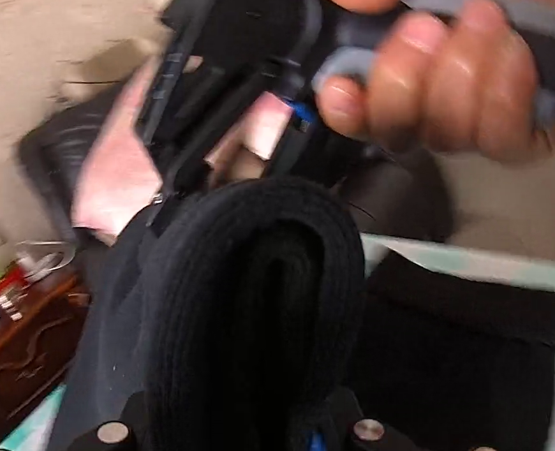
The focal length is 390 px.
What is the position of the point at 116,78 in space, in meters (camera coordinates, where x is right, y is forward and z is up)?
(-0.526, 1.183, 0.503)

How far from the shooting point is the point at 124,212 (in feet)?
2.443

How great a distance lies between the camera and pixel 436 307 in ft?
0.907

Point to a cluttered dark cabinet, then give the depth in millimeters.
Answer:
(14, 351), 885 millimeters

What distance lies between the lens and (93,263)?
101.7cm

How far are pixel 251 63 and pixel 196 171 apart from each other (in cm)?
4.8

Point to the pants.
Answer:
[245,313]

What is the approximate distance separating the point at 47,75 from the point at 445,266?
1504mm

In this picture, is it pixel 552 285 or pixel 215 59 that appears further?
pixel 552 285

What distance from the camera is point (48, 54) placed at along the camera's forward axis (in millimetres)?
1249

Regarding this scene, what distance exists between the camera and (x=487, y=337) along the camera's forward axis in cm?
24.2

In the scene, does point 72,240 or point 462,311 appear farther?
point 72,240

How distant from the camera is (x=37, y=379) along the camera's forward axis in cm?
91.4

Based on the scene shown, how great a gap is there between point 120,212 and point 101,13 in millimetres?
1126

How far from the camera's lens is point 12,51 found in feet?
3.792

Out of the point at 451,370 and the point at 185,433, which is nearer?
the point at 185,433

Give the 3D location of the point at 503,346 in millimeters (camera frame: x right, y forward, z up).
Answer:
(157, 230, -78)

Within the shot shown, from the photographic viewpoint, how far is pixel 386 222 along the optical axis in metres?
0.880

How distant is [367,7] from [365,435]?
4.88 inches
